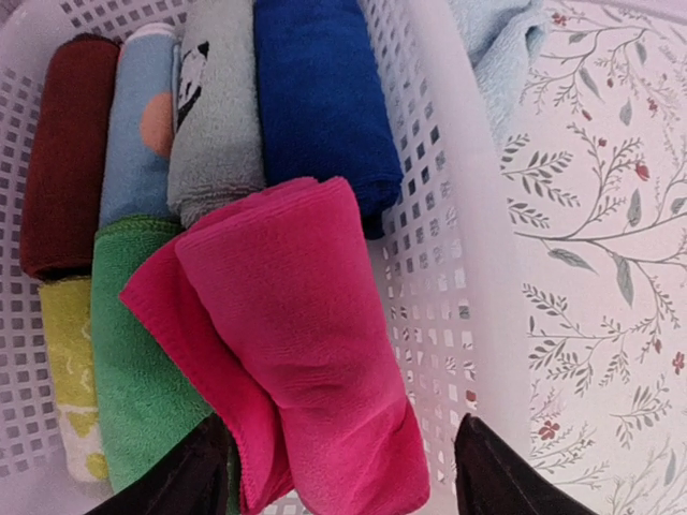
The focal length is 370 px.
Question: Distance and direction, both horizontal and vertical, from the gripper's aim to the pale blue towel @ 505,31 (inches)?
Answer: Shift it 3.4 in to the right and 4.9 in up.

Question: Which is the shorter reach from the fingertips, the floral cloth @ 595,158 or the white basket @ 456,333?
Answer: Closer one's the white basket.

Question: Compute the left/right, up/down and forward/back components of the move to the pink towel @ 277,268, in the hand frame. (in inches)
Answer: 0.7 in to the left, 1.6 in up and 1.0 in forward.

Question: What's the z-distance of the pale blue towel @ 505,31 from the camera (inches)?
Answer: About 6.2 in.

